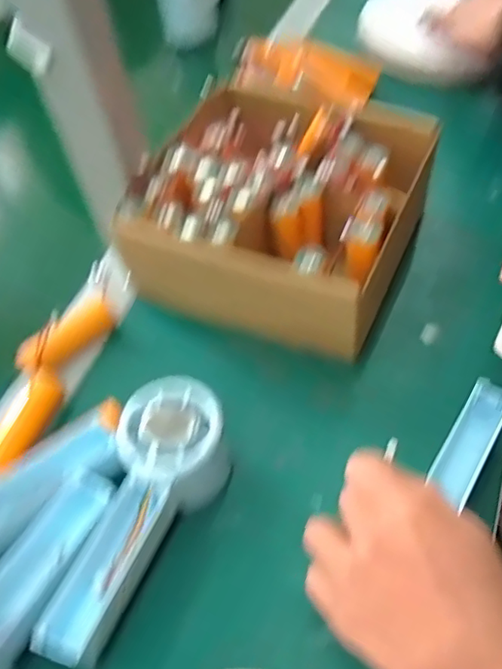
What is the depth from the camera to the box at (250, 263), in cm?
46.2
